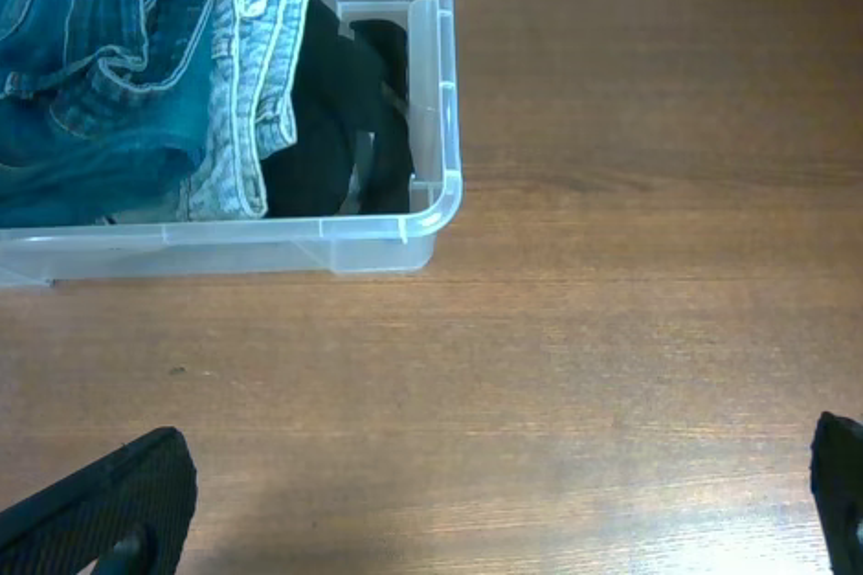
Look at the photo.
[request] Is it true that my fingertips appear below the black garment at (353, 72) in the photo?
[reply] yes
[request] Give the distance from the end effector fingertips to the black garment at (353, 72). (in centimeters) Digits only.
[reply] 34.6
